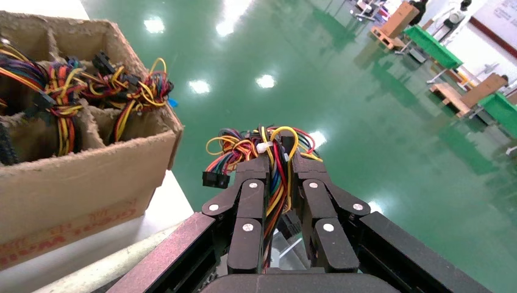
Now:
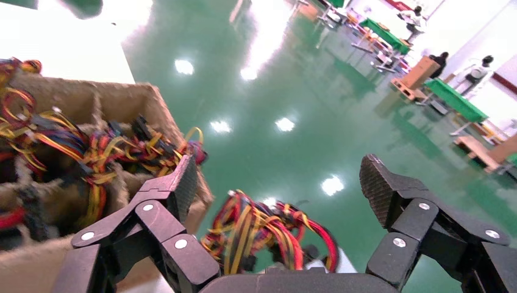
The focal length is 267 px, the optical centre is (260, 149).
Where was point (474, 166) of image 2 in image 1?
[447, 112]
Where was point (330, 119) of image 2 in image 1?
[310, 71]
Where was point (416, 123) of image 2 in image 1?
[395, 73]
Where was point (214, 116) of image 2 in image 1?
[190, 72]
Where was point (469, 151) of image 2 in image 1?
[444, 98]
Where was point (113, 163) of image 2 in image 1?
[77, 98]
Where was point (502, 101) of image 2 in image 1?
[477, 47]
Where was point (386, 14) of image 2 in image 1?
out of view
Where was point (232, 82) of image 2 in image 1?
[207, 36]
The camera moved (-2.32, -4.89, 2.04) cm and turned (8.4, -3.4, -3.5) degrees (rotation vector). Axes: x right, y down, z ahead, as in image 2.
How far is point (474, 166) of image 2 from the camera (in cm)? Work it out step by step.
Match in image 1: (447, 112)
Lens distortion: small
With the camera's turn undone = (447, 112) rotated by (-8.4, 3.4, 3.5) degrees = (471, 163)
Parallax in x = 471 - 474 = -3 px, too small to triangulate
Estimated depth: about 426.9 cm
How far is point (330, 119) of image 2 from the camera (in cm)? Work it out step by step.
Match in image 1: (310, 71)
Lens distortion: small
With the camera's turn undone = (310, 71) rotated by (-8.4, 3.4, 3.5) degrees = (328, 115)
Parallax in y = 115 - 119 = -4 px, too small to triangulate
Estimated depth: about 319.9 cm
